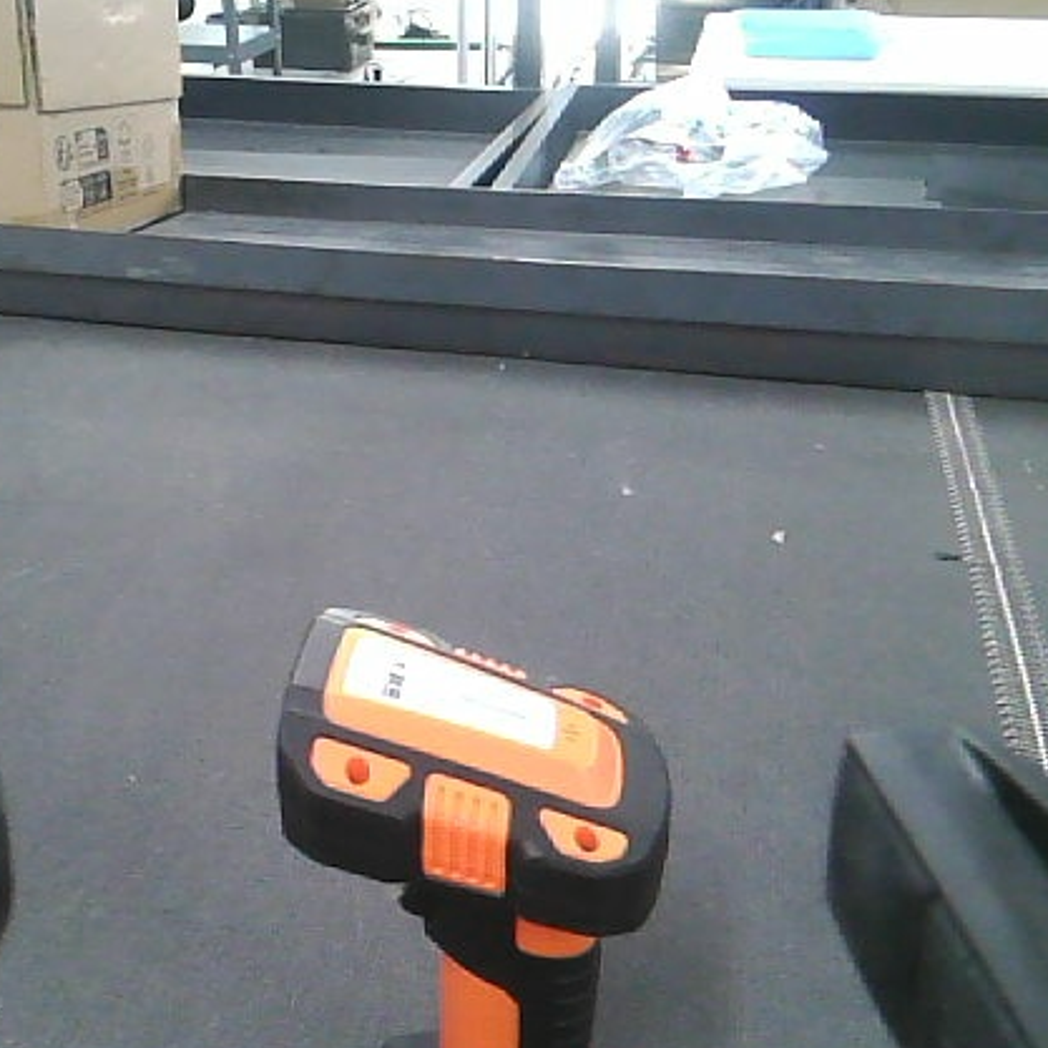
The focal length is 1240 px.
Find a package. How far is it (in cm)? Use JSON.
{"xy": [682, 139], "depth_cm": 160.2}
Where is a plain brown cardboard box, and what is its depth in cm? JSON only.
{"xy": [28, 51], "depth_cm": 97.3}
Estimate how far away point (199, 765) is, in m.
0.561
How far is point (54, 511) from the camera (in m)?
0.765
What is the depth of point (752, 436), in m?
0.816
